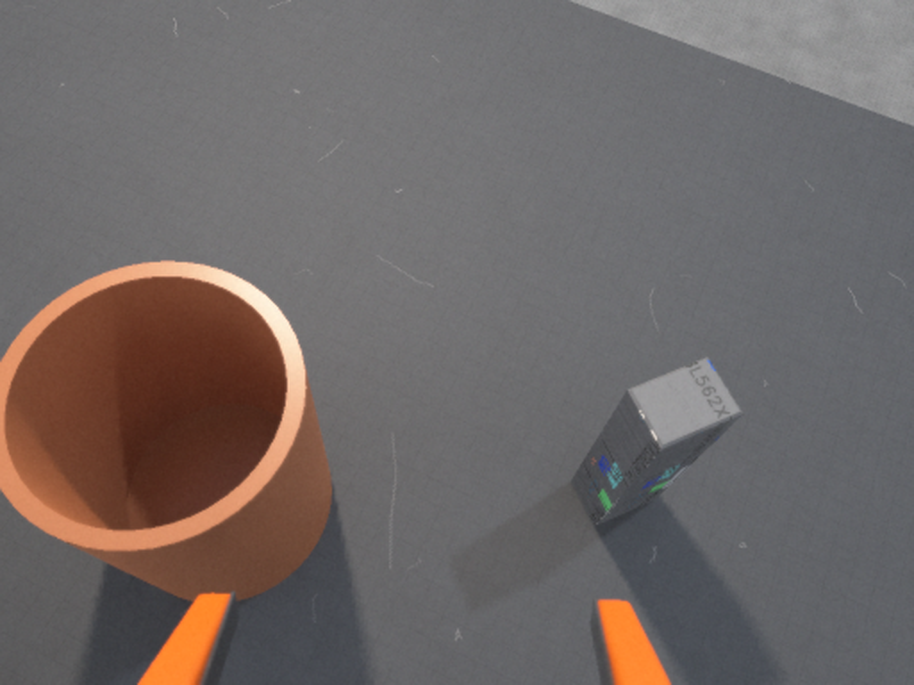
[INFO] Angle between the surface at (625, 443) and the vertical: 0 degrees
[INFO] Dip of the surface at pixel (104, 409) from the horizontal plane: 89 degrees
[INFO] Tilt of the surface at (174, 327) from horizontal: 89 degrees
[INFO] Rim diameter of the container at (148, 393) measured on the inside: 2.7 inches
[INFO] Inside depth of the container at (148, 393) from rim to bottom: 3.5 inches
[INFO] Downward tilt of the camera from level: 64 degrees
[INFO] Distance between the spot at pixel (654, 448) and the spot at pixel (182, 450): 6.6 inches
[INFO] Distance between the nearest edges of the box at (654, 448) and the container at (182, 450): 3.4 inches
